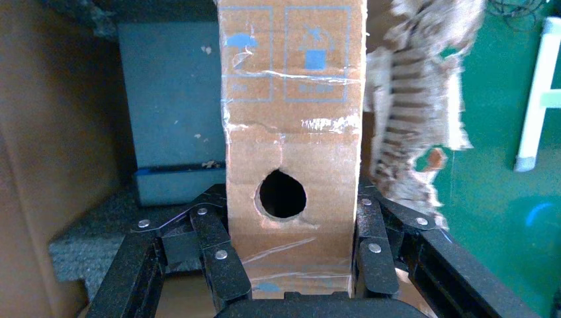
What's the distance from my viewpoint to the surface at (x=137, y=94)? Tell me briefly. The surface at (x=137, y=94) sits 32.0 cm from the camera.
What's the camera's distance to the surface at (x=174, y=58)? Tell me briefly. The camera is separated from the surface at (x=174, y=58) by 31.4 cm.
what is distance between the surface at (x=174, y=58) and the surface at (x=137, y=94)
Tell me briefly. distance from the surface at (x=174, y=58) to the surface at (x=137, y=94) is roughly 5.8 cm
